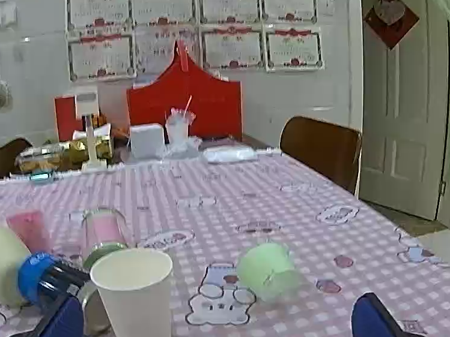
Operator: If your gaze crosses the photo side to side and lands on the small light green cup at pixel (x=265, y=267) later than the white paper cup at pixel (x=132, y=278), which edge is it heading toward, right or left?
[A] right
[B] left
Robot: [A] right
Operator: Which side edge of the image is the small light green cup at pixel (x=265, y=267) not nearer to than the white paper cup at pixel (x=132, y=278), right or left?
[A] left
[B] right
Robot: [A] left
